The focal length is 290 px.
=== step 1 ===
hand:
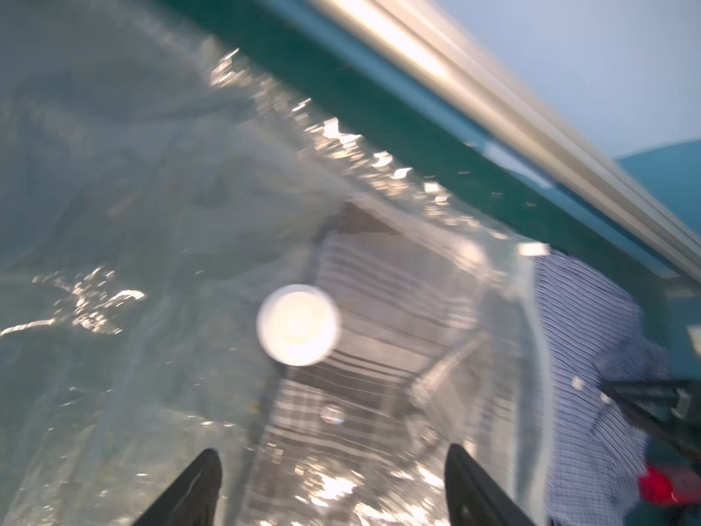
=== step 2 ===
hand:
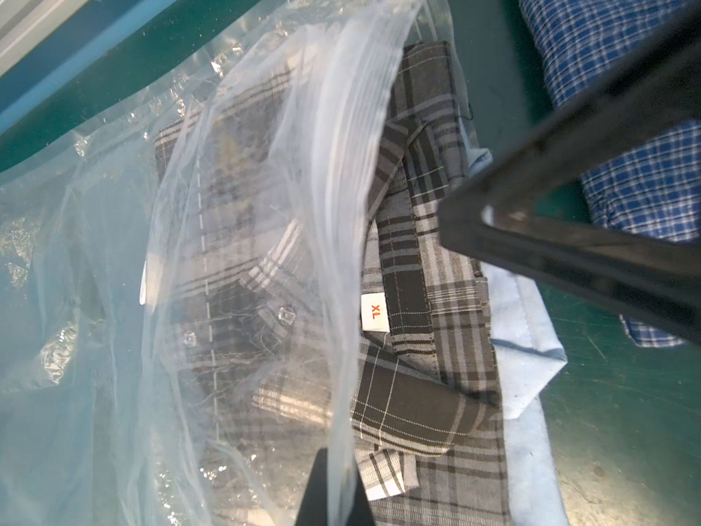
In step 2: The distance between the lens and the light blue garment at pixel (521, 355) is 15.7 centimeters.
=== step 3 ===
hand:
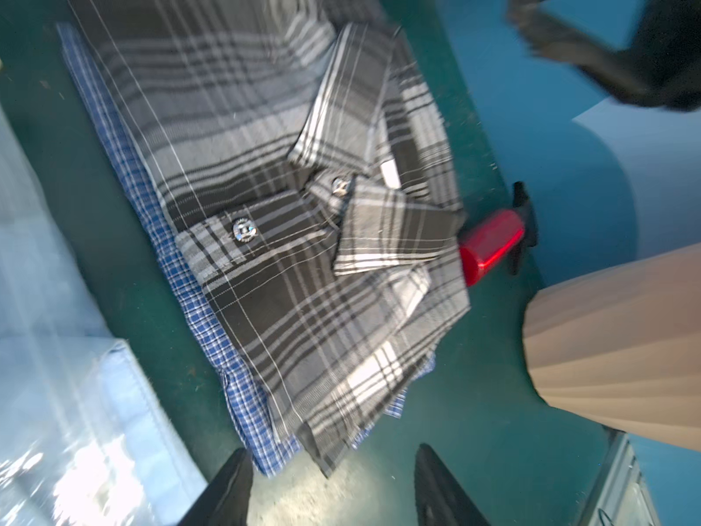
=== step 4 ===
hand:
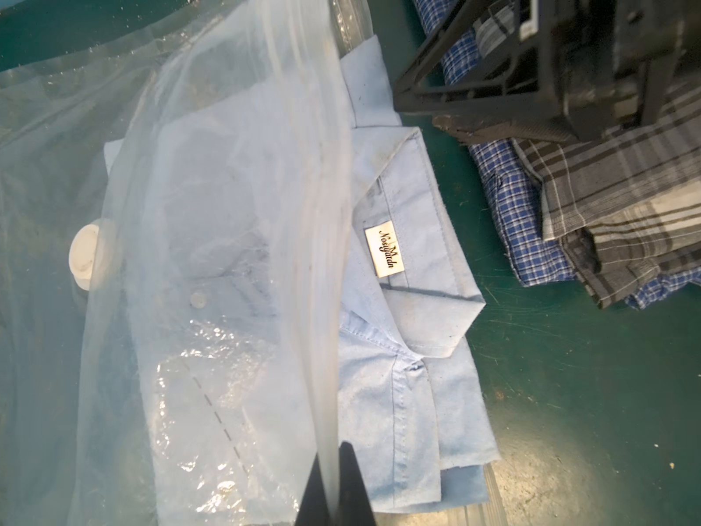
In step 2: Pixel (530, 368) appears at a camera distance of 15.6 centimeters.
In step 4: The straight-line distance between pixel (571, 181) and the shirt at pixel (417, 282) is 10.1 centimeters.
